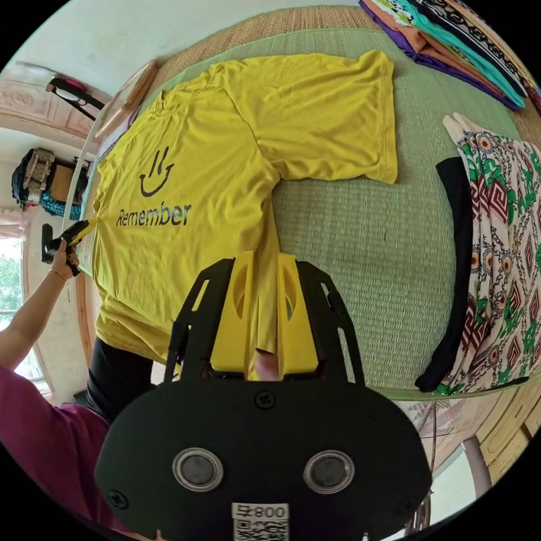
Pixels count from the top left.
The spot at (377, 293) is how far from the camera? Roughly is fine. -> 17 centimetres
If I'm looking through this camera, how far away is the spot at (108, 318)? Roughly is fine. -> 32 centimetres
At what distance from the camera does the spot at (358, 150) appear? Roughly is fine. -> 17 centimetres
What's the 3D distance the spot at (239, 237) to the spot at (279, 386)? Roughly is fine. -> 19 centimetres
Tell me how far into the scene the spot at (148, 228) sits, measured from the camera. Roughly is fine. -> 30 centimetres
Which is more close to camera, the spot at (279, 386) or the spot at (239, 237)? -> The spot at (279, 386)
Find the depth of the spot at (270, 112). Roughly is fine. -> 21 centimetres
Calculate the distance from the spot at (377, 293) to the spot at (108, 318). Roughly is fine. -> 53 centimetres
